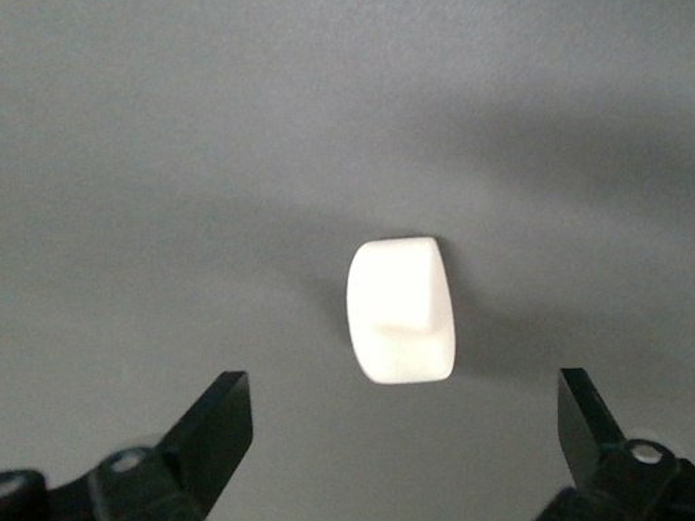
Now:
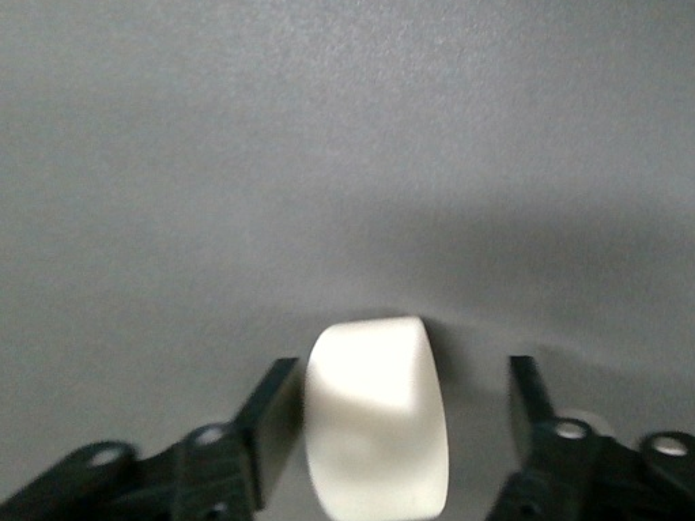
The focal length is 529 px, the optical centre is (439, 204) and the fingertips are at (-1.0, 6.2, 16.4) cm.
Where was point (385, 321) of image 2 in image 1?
[406, 240]
